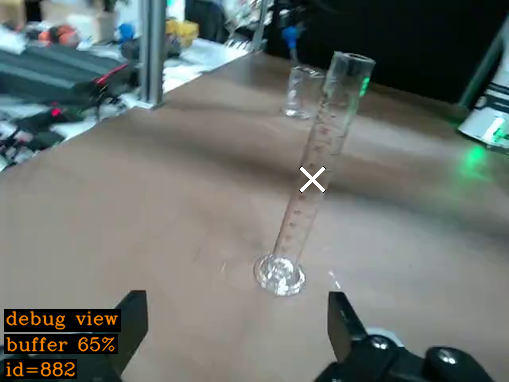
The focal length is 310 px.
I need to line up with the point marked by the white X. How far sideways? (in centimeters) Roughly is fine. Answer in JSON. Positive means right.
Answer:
{"right_cm": 6}
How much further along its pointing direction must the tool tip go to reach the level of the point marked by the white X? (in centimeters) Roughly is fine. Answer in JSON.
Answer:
{"value_cm": 13}
